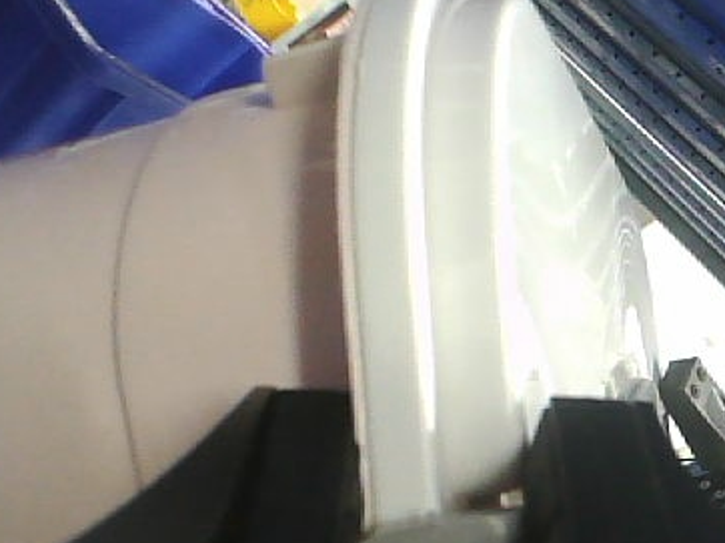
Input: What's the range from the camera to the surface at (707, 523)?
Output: ~3.6 inches.
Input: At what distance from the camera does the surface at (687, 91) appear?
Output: ~35.8 inches.
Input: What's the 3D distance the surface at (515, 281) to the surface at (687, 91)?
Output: ~34.1 inches.
